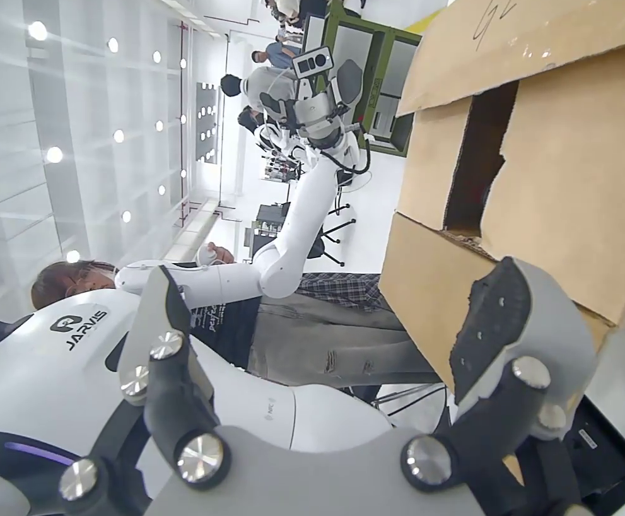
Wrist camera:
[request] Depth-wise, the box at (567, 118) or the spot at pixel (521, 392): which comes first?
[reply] the spot at pixel (521, 392)
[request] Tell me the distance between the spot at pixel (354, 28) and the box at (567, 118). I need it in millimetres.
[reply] approximately 1616 mm
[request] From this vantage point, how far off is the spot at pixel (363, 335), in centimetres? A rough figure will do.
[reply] approximately 95 cm
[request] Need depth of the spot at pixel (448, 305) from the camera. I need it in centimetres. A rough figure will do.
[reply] approximately 25 cm
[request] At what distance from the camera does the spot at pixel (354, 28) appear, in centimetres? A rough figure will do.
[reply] approximately 140 cm
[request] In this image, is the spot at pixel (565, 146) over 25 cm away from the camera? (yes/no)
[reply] no
